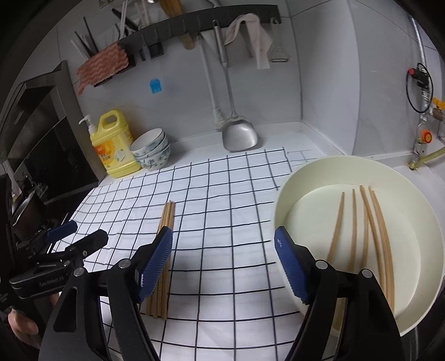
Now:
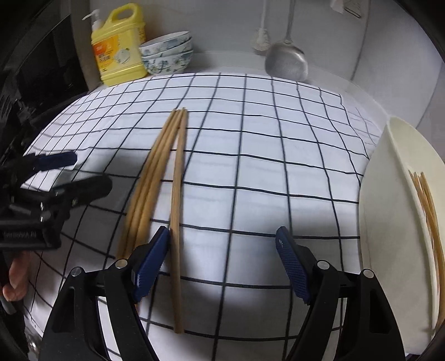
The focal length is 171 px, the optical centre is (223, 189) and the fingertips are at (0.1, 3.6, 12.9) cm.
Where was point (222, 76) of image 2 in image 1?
[192, 166]
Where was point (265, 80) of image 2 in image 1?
[222, 160]
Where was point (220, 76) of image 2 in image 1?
[192, 166]
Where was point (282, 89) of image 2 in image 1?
[235, 164]
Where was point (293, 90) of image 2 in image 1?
[244, 162]
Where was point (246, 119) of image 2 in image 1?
[209, 202]
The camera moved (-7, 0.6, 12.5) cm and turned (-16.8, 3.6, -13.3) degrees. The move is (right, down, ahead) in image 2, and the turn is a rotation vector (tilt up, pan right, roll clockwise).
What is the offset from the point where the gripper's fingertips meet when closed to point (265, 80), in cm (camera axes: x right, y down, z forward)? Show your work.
Match in image 1: (222, 160)
Lens distortion: too large to triangulate
Depth by eye ≈ 25.0 cm
Right of the camera ≈ 7.4 cm
Down from the camera ≈ -19.3 cm
From the fingertips = (right, down, depth) - fingertips = (7.4, -19.3, 25.0) - (0.1, 3.6, 12.9) = (7.3, -22.9, 12.1) cm
Between the fingers? no
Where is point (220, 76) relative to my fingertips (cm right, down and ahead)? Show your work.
Match in image 1: (192, 166)
Lens distortion: large, but it mostly cancels out here
With the camera's turn undone = (192, 166) rotated by (16.8, -3.6, 13.3) degrees = (190, 102)
Disparity in x = 190 - 220 = -30 px
Pixels from centre = 190 - 223 = -33 px
Depth = (focal length × move right - pixels from centre × move ahead) / disparity = (171 × (-7) - (-33) × 12.5) / (-30) = (-1197 - (-412.5)) / (-30) = -784.5 / (-30) = 26.1 cm
Right of the camera ≈ -0.4 cm
Down from the camera ≈ -20.4 cm
From the fingertips = (right, down, depth) - fingertips = (-0.4, -20.4, 26.1) - (0.1, 3.6, 12.9) = (-0.5, -24.0, 13.2) cm
Between the fingers? no
